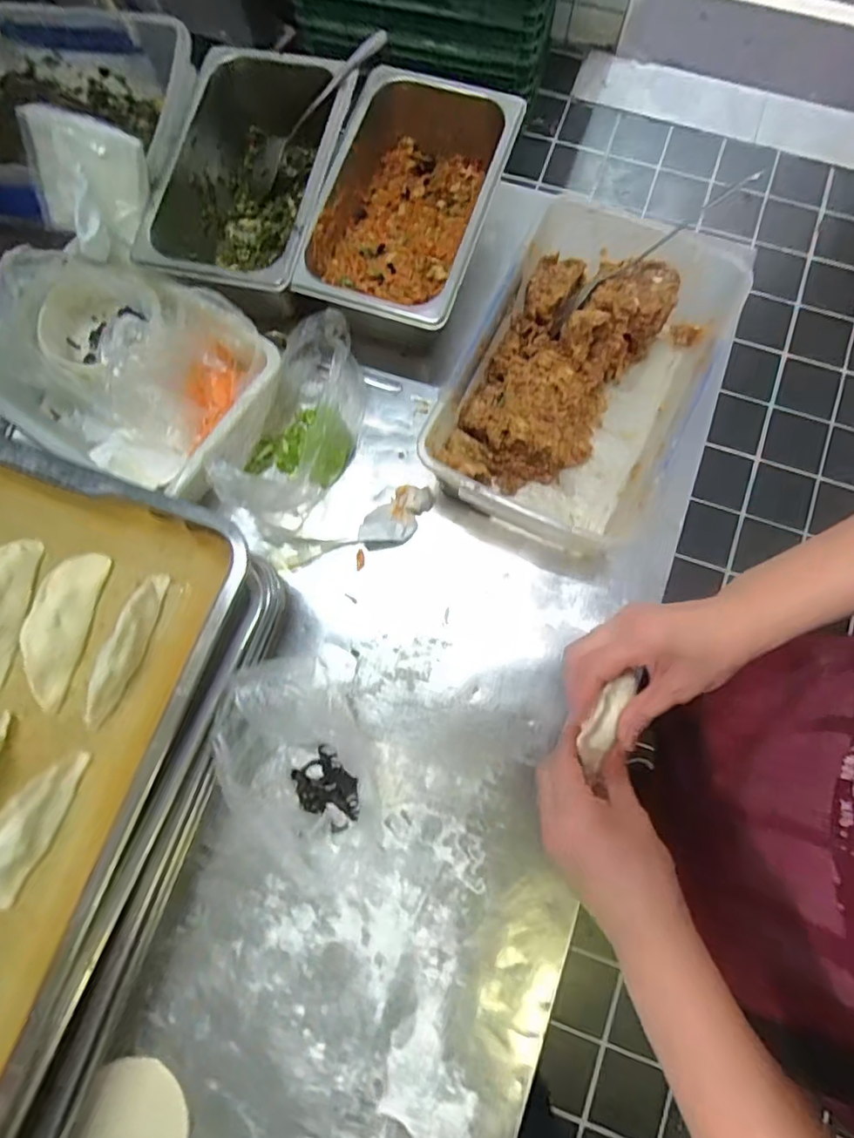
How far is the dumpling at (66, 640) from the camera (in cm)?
43.9
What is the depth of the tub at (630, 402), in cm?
53.4
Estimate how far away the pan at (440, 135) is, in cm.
55.6
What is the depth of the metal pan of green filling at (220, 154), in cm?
57.9
